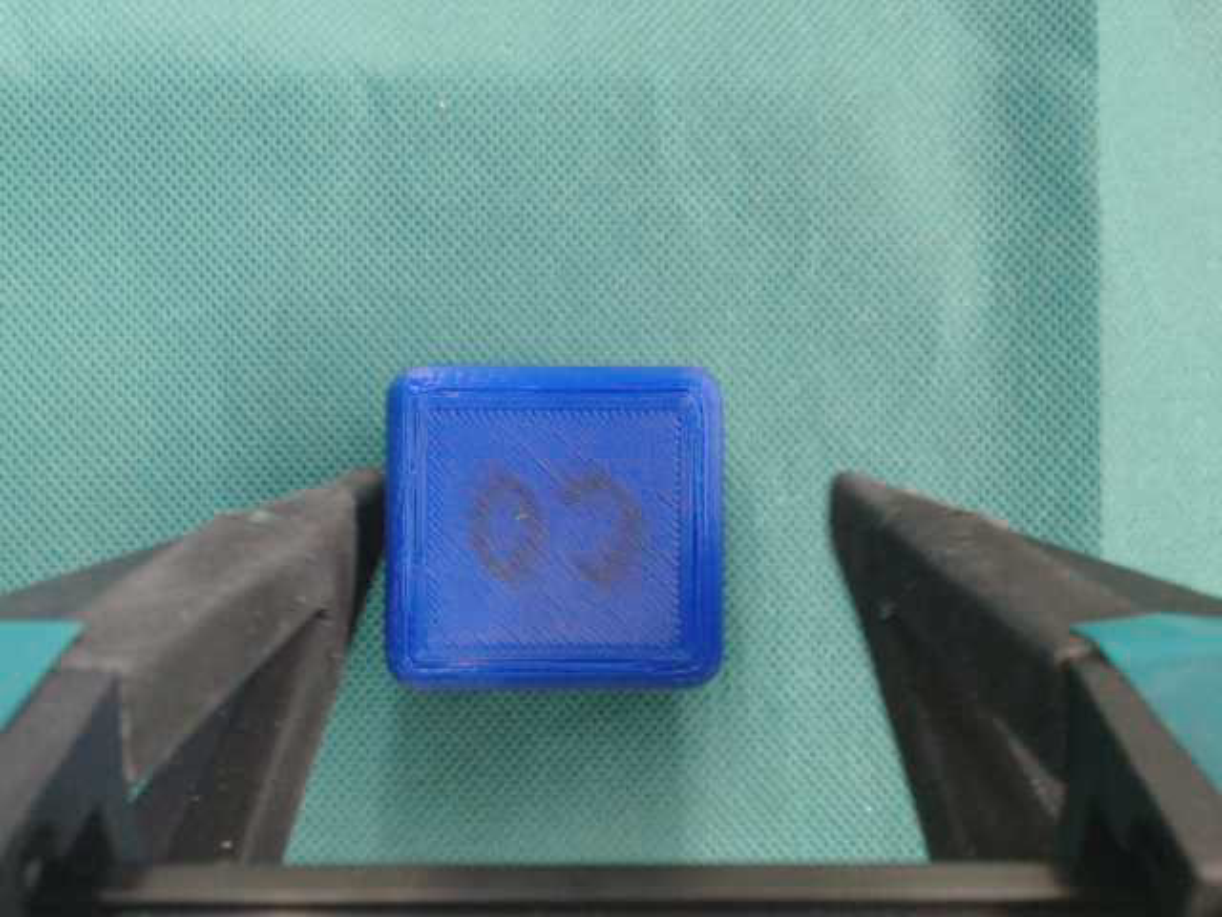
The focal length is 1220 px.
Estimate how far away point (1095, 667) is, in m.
0.10
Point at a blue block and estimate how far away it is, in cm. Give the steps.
Position in the image: (554, 526)
Endpoints: (388, 528), (720, 528)
Apparent size = 720 − 388 = 332 px
Real size ≈ 3.8 cm
Depth = focal length × real size ÷ apparent size = 1220 × 3.8 ÷ 332 = 14.0 cm
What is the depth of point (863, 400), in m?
0.18
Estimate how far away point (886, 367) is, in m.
0.18
